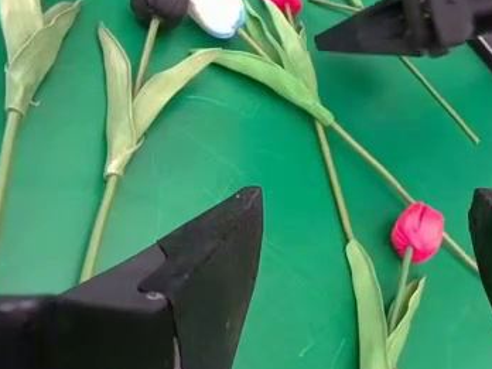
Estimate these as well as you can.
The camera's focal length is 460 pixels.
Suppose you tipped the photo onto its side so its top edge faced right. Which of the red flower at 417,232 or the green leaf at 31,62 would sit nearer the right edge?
the green leaf
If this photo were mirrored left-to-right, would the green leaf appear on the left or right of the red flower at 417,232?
right
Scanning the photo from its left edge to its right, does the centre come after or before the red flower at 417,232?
before
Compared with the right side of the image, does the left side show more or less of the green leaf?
more
